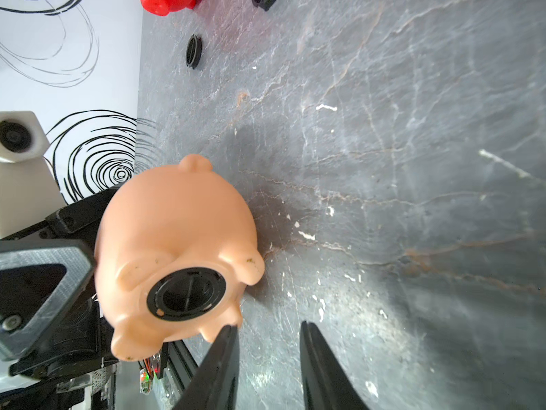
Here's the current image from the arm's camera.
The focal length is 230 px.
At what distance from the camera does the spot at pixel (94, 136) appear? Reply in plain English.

Depth: 56.4 centimeters.

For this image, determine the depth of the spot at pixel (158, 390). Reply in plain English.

I'd say 34.9 centimeters.

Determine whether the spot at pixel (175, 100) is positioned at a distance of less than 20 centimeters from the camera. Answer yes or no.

No

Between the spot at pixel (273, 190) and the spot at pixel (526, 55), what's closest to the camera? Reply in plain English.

The spot at pixel (526, 55), I think.

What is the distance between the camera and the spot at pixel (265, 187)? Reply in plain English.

Looks like 18.0 centimeters.

